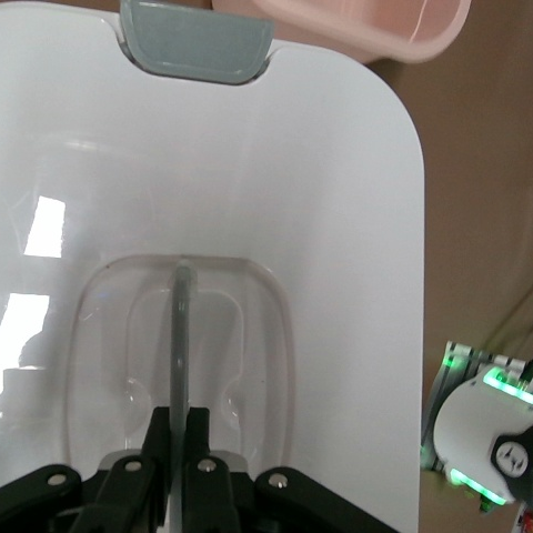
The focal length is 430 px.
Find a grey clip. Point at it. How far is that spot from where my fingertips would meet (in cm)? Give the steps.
Where the fingertips would meet: at (179, 434), depth ~ 16.4 cm
Grey clip: at (194, 42), depth ~ 17.8 cm
Ahead = object depth - fingertip depth = 17.8 - 16.4 = 1.4 cm
Right of the fingertips ~ 0.5 cm
Down from the fingertips ~ -15.7 cm
Distance = sqrt(ahead**2 + right**2 + down**2) = sqrt(1.4**2 + 0.5**2 + (-15.7)**2) = 15.8 cm
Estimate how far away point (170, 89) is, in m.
0.182
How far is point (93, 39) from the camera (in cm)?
17.3
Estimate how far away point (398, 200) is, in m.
0.200
